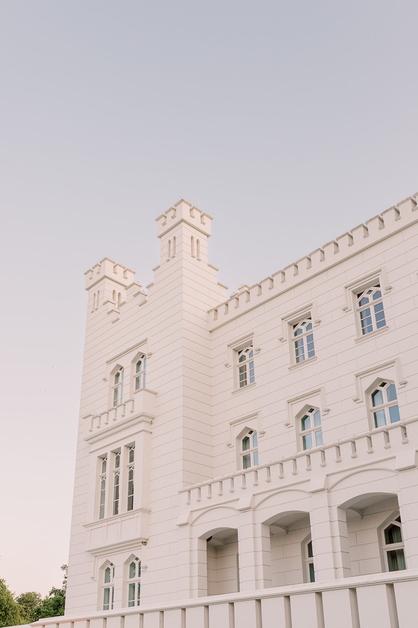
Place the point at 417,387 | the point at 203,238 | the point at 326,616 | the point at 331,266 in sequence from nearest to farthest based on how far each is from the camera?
the point at 326,616 → the point at 417,387 → the point at 331,266 → the point at 203,238

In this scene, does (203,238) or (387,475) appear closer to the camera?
(387,475)

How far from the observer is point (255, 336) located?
68.5ft

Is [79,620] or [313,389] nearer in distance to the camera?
[79,620]

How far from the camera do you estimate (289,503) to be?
50.3ft

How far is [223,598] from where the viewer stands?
10000mm

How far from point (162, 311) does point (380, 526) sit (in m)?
11.1

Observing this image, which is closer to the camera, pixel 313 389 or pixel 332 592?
pixel 332 592

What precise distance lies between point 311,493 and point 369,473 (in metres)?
1.64

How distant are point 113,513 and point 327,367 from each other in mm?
8857

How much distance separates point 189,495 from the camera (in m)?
18.5

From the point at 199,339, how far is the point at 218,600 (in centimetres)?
1270

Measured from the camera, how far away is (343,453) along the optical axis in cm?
1455

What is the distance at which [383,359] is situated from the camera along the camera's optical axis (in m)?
16.7

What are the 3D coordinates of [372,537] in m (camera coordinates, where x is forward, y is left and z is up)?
(14.95, -3.94, -5.37)

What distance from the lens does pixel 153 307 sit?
23.4 metres

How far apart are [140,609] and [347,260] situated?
11483 mm

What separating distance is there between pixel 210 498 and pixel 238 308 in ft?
22.8

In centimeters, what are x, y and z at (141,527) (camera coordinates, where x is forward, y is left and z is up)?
(1923, 208, -659)

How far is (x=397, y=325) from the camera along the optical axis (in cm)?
1669

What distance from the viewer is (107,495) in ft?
69.3

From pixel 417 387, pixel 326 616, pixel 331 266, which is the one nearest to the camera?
pixel 326 616

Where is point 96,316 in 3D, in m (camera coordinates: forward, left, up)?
(26.42, 4.79, -0.09)
